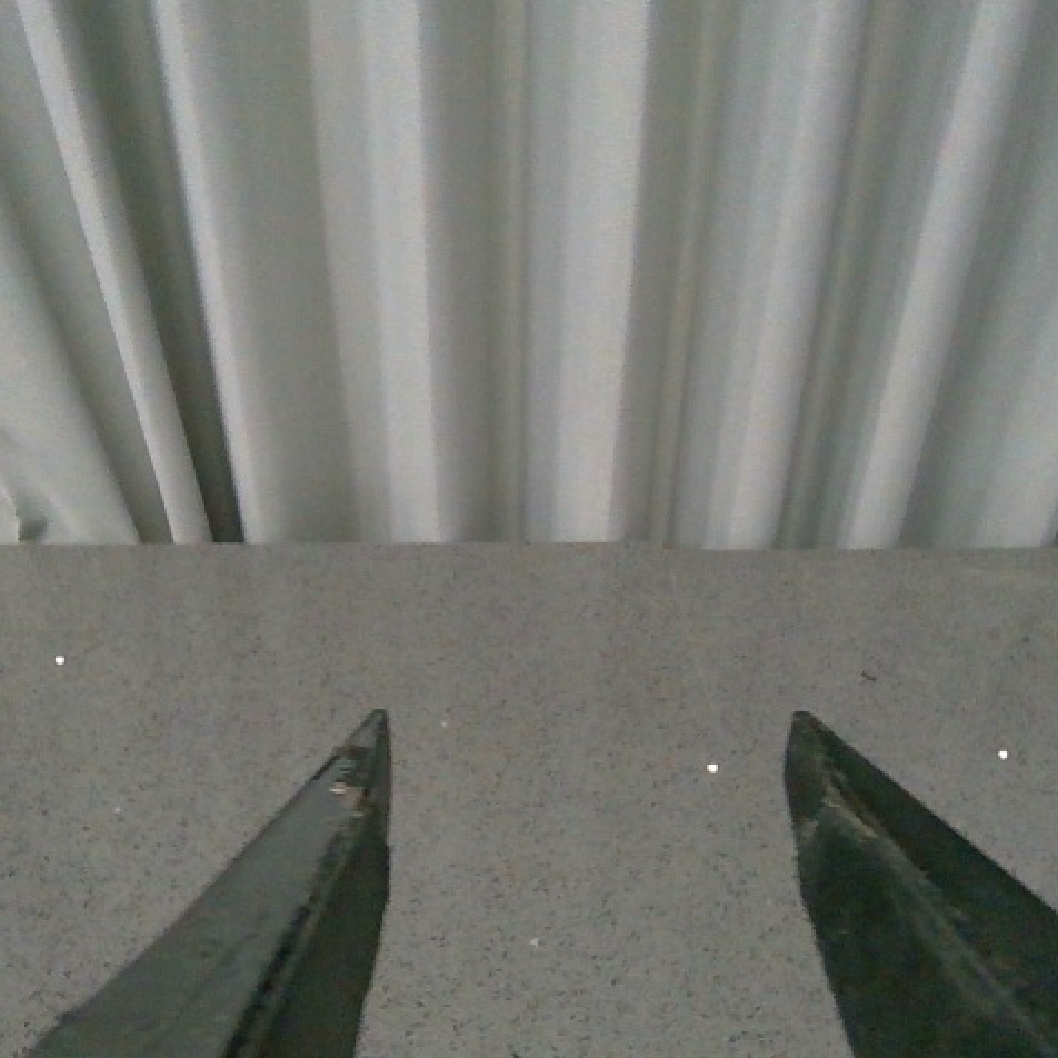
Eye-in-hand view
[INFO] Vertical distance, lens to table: 35cm
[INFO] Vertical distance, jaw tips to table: 28cm
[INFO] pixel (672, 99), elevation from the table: 31cm
